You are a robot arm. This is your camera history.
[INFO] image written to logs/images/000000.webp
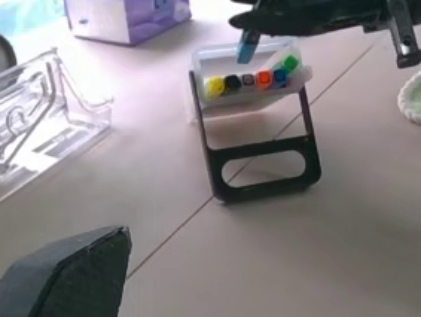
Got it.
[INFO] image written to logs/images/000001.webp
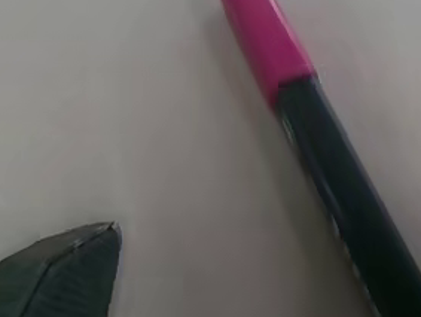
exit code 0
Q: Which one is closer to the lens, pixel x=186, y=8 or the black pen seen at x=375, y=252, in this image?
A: It's the black pen seen at x=375, y=252.
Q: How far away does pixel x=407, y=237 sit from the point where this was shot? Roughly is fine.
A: The depth is 10 centimeters.
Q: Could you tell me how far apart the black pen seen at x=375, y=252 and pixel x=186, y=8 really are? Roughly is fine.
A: That's roughly 7 centimeters.
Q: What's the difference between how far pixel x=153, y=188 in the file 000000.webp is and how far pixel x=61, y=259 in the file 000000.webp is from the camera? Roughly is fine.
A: Roughly 32 centimeters farther from the camera.
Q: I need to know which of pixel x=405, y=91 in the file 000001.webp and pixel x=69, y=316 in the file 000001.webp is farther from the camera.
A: The more distant is pixel x=405, y=91 in the file 000001.webp.
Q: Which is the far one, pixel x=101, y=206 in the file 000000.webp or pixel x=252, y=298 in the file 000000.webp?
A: Pixel x=101, y=206 in the file 000000.webp, I'd say.
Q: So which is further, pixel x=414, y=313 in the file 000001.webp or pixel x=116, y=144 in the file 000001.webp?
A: It would be pixel x=116, y=144 in the file 000001.webp.
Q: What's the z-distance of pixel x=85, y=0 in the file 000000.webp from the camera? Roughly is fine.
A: Approximately 66 centimeters.
